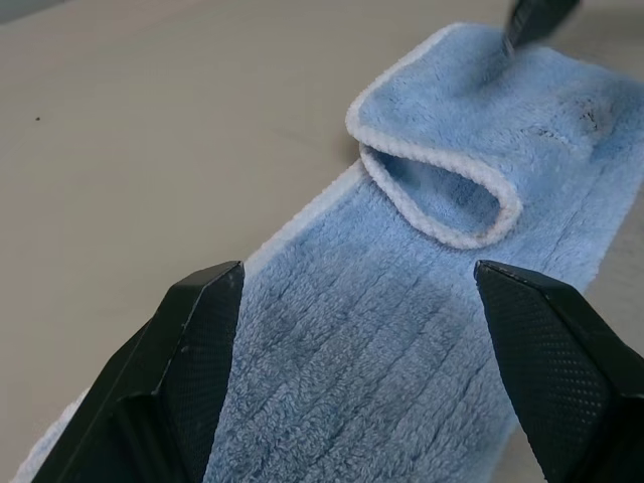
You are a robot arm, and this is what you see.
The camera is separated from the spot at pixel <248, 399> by 4.4 inches.
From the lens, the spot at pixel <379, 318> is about 5.2 inches away.
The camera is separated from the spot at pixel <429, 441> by 4.2 inches.
